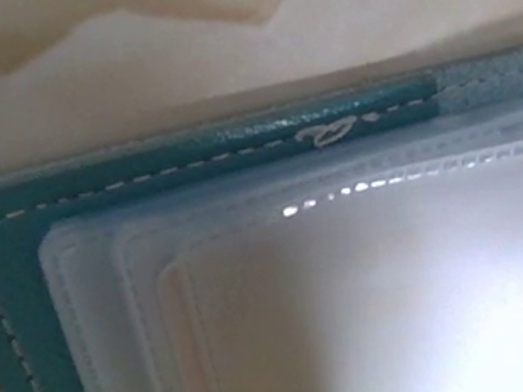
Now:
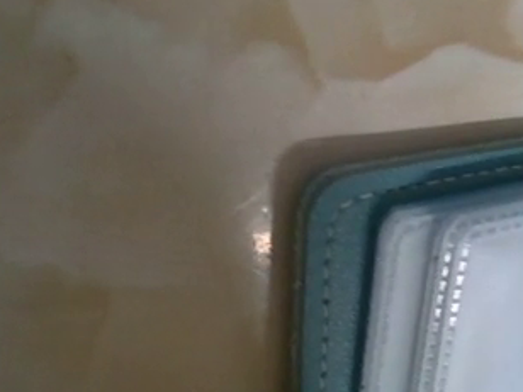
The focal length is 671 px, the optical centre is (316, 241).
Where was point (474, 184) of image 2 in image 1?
[182, 181]
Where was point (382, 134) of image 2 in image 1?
[41, 137]
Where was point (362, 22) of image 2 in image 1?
out of view
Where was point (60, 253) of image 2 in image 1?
out of view
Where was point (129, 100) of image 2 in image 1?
out of view
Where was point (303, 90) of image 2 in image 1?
out of view
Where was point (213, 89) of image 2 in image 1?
out of view
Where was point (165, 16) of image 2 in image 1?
out of view
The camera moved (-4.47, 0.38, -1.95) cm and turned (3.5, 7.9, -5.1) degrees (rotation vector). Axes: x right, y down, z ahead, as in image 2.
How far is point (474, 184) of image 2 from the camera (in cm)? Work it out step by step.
Same point in image 1: (182, 181)
Lens distortion: small
With the camera's turn undone = (182, 181) rotated by (-3.5, -7.9, 5.1) degrees = (88, 204)
Shift in x = 88 - 474 = -386 px
Pixels from centre = 88 - 316 = -228 px
Depth = (focal length * move right - pixels from centre * move ahead) / shift = (671 * (-4.47) - (-228) * (-1.95)) / (-386) = (-2999.37 - 444.6) / (-386) = -3443.97 / (-386) = 8.9 cm
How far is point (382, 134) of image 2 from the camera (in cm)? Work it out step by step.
Same point in image 1: (41, 137)
Lens distortion: small
With the camera's turn undone = (41, 137) rotated by (-3.5, -7.9, 5.1) degrees = (-62, 143)
Shift in x = -62 - 382 = -444 px
Pixels from centre = -62 - 316 = -378 px
Depth = (focal length * move right - pixels from centre * move ahead) / shift = (671 * (-4.47) - (-378) * (-1.95)) / (-444) = (-2999.37 - 737.1) / (-444) = -3736.47 / (-444) = 8.4 cm
